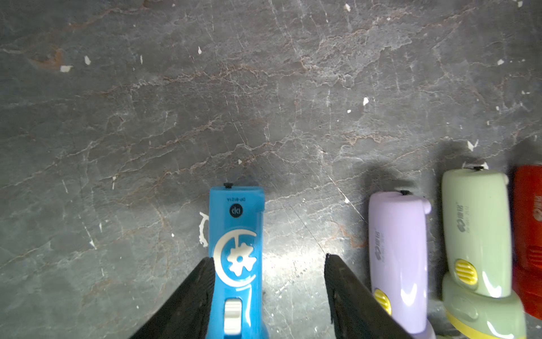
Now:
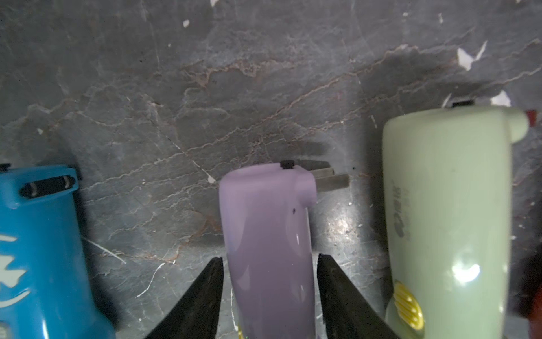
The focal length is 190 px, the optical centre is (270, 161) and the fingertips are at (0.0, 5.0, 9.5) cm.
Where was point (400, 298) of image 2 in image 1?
[460, 268]
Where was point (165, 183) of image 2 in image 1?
[318, 202]
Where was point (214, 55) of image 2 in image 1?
[361, 129]
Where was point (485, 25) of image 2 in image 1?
[477, 132]
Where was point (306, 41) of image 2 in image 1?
[405, 128]
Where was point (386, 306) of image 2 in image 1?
[441, 281]
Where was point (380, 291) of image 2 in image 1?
[434, 276]
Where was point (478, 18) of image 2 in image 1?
[474, 129]
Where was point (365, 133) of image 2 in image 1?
[430, 178]
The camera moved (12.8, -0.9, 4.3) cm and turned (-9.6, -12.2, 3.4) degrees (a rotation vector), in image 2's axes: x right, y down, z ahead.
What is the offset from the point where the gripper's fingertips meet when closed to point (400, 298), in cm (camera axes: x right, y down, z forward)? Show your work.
Match in image 1: (460, 268)
Lens distortion: small
With the camera's turn undone = (460, 268) rotated by (9.6, 12.2, -3.4) degrees = (548, 238)
Shift in x = 548 - 400 = 148 px
Pixels from centre = 548 - 270 = 278 px
Depth = (focal length · move right - pixels from centre · move ahead) / shift = (190 · 12.8 - 278 · 4.3) / 148 = (2432 - 1195.4) / 148 = 1236.6 / 148 = 8.4 cm
Right of the camera ≈ 5.8 cm
Down from the camera ≈ 5.7 cm
From the fingertips = (right, down, depth) - fingertips = (5.8, 5.7, 8.4) - (0.0, 5.0, 9.5) = (5.8, 0.7, -1.1) cm
Between the fingers? no
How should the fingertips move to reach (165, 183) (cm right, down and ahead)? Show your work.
Match in image 1: (318, 202)
Lens distortion: small
With the camera's turn undone = (318, 202) rotated by (9.6, 12.2, -3.4) degrees = (364, 167)
Shift in x = 364 - 165 = 199 px
Pixels from centre = 364 - 270 = 94 px
Depth = (focal length · move right - pixels from centre · move ahead) / shift = (190 · 12.8 - 94 · 4.3) / 199 = (2432 - 404.2) / 199 = 2027.8 / 199 = 10.2 cm
Right of the camera = (x - centre x) · depth / focal length = (165 - 270) · 10.2 / 190 = -5.6 cm
Down from the camera = (y - centre y) · depth / focal length = (183 - 161) · 10.2 / 190 = 1.2 cm
From the fingertips = (right, down, depth) - fingertips = (-5.6, 1.2, 10.2) - (0.0, 5.0, 9.5) = (-5.6, -3.8, 0.7) cm
Between the fingers? no
